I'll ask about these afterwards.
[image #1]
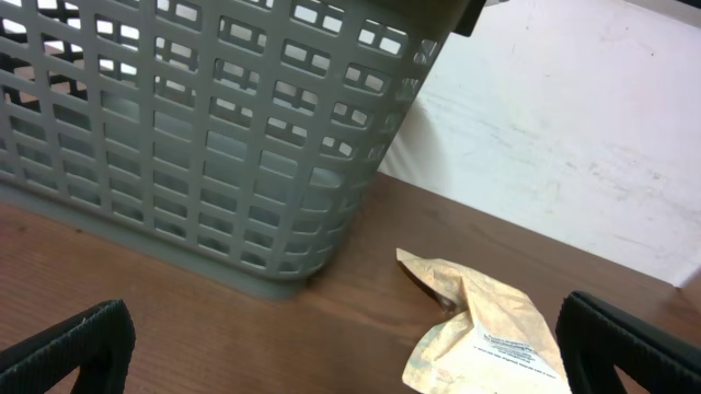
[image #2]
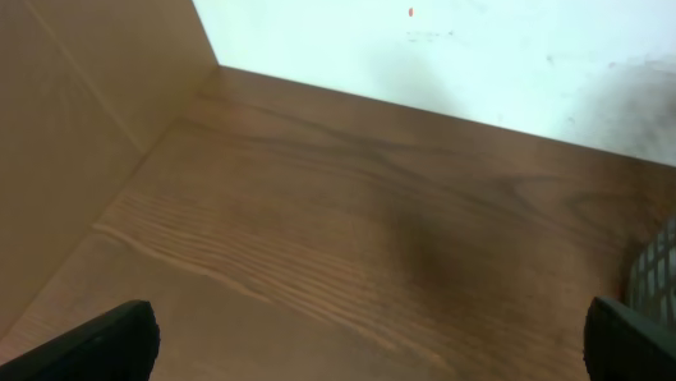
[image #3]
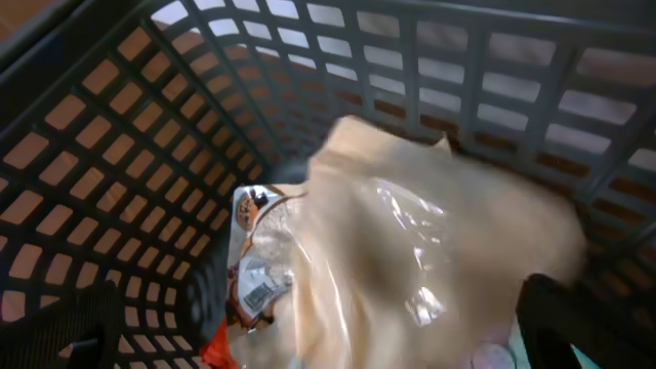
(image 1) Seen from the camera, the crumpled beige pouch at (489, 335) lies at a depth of 28.6 cm.
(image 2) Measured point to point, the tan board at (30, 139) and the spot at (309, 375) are 41.3 cm apart.
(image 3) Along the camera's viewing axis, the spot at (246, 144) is 36.9 cm out.
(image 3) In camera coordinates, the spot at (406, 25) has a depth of 16.9 cm.
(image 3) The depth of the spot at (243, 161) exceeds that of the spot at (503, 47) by 22.5 cm.
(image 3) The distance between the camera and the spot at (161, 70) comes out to 27.0 cm.
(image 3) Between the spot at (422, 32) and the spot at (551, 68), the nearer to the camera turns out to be the spot at (551, 68).
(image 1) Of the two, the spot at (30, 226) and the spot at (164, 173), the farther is the spot at (30, 226).
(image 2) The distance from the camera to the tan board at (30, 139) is 48.1 cm.
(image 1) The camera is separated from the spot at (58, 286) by 26.1 cm.
